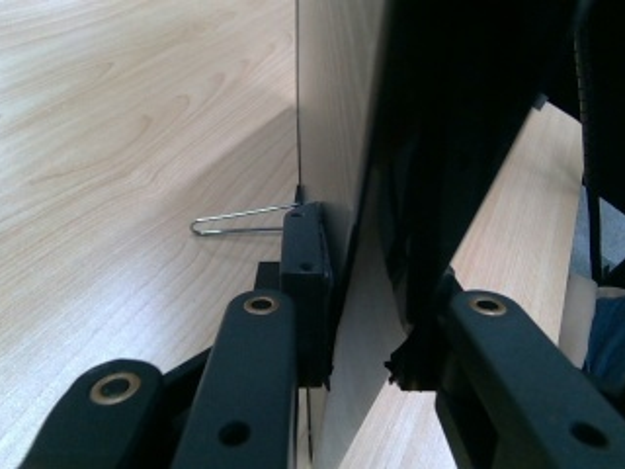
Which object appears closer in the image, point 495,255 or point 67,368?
point 67,368

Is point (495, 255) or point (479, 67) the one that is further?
point (495, 255)

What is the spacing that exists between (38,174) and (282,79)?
23.0 cm

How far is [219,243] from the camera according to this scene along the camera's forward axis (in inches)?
10.96

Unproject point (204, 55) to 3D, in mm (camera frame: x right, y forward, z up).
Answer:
(-99, 386, 164)

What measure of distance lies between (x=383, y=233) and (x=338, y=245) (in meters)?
0.02

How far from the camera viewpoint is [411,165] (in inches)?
2.15

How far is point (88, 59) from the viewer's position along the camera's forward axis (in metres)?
0.34

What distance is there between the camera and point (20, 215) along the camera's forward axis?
0.800ft

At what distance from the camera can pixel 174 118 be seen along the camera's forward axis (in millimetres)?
329

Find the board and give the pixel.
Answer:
[350, 147]

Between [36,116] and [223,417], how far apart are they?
31.3cm

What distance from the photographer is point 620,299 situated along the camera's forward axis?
388 millimetres

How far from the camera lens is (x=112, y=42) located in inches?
14.02

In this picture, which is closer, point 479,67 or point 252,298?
point 479,67

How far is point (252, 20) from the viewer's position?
0.45 metres

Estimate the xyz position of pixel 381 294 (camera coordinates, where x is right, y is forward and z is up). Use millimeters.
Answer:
(12, 73, -10)

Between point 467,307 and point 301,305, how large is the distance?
0.100ft
